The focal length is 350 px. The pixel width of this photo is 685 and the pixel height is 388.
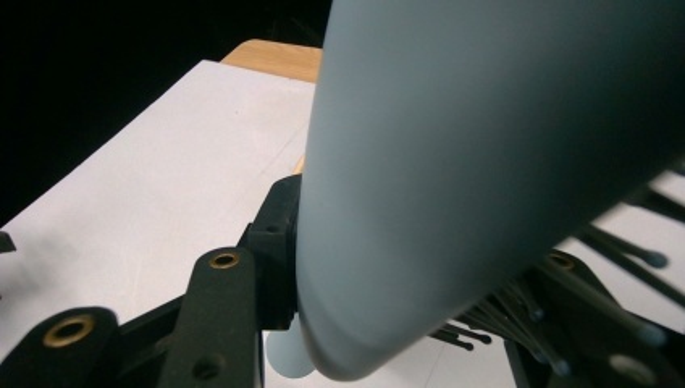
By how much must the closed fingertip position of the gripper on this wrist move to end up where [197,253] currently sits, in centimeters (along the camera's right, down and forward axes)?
(-14.9, 5.1, 22.9)

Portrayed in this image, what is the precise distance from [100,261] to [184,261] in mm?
103

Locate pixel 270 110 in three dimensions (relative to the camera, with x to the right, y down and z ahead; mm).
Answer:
(-93, -108, 457)

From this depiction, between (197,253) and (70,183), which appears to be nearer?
(197,253)

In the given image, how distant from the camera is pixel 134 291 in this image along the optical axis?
331mm

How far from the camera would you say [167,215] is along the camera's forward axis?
382 mm

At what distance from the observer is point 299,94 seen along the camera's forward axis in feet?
1.520

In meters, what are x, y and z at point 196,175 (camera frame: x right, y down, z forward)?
(-0.171, -0.021, 0.412)

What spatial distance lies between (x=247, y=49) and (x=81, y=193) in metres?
0.347

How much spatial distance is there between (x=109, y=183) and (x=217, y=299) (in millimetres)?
469

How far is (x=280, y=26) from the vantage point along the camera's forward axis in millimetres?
1424

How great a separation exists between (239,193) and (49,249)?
0.753 feet

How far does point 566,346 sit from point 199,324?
60mm

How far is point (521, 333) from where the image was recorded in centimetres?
6.5

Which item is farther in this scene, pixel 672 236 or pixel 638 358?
pixel 672 236

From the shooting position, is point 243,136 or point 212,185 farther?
point 243,136

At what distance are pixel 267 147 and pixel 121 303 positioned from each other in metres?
0.214

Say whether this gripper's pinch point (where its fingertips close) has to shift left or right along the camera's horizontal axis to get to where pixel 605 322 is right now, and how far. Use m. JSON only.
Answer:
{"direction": "right", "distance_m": 0.035}

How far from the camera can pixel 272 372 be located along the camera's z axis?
25.6cm

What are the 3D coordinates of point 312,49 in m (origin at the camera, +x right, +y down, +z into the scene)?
(-0.047, -0.231, 0.561)

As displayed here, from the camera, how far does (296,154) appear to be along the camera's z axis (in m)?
0.394

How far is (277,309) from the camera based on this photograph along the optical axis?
0.079 metres

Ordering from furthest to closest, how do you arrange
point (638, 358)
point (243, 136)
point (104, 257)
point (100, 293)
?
point (243, 136) > point (104, 257) > point (100, 293) > point (638, 358)

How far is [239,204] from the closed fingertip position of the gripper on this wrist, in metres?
0.281

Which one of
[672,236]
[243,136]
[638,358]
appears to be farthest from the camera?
[243,136]

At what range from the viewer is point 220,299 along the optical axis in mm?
62

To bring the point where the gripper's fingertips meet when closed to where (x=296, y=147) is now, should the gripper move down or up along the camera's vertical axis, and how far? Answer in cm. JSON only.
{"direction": "up", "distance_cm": 5.9}
